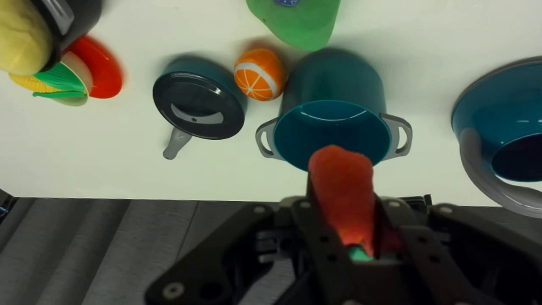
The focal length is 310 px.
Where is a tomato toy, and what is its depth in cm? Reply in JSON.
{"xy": [341, 186], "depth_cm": 13.7}
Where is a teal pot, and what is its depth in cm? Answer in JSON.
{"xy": [334, 82], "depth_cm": 28.0}
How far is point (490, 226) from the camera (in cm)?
11.0
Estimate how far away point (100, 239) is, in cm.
96.1
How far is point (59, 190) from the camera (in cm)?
73.2
